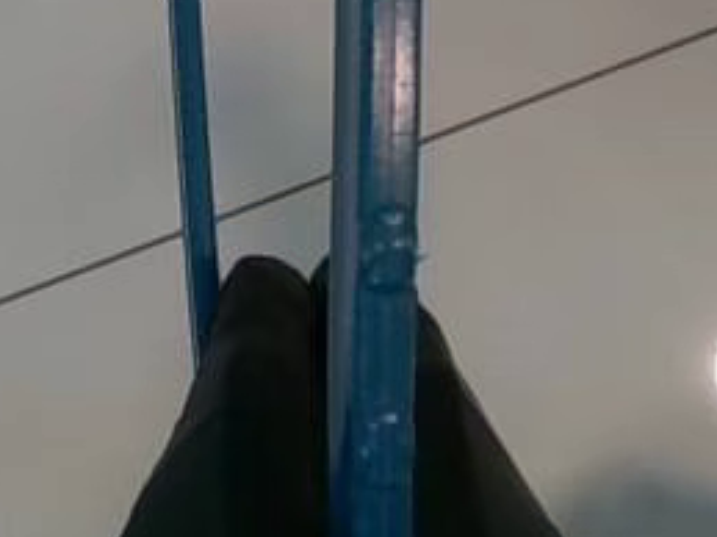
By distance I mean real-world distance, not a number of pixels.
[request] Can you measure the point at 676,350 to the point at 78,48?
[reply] About 38.2 cm apart.
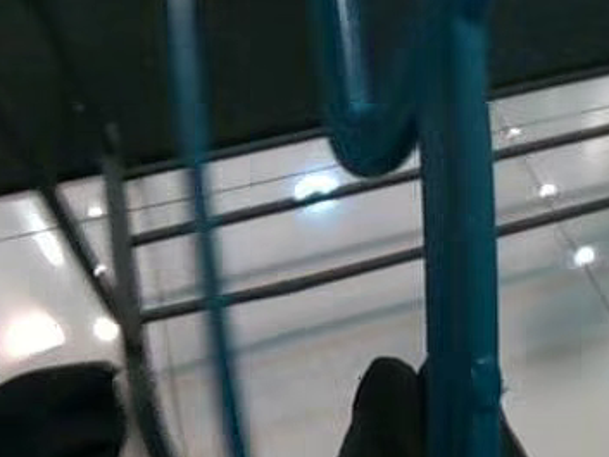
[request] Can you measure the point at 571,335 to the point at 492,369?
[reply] About 80.9 cm apart.
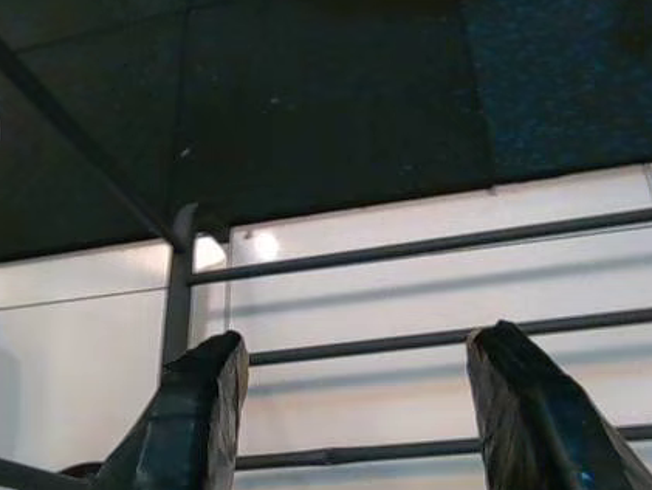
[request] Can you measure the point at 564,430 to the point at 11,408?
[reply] About 83.8 cm apart.
